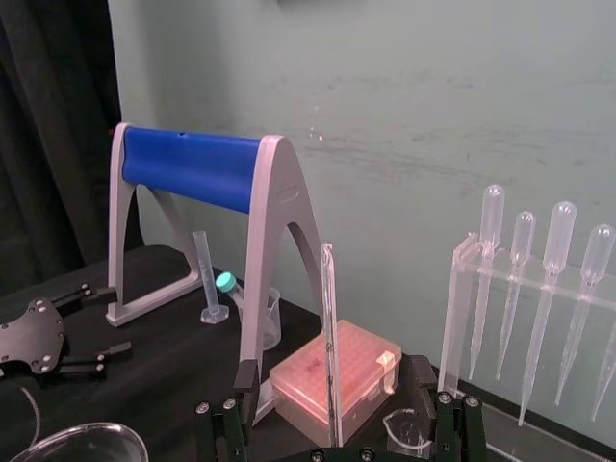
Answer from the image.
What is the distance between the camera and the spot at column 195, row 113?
Close to 103.7 cm.
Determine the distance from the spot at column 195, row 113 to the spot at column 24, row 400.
I'd say 80.4 cm.
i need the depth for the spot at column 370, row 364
It's about 37.9 cm away.
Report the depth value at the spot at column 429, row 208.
Roughly 66.4 cm from the viewpoint.
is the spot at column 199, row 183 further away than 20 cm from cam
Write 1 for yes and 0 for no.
1
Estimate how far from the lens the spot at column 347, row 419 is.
Depth: 34.9 cm.
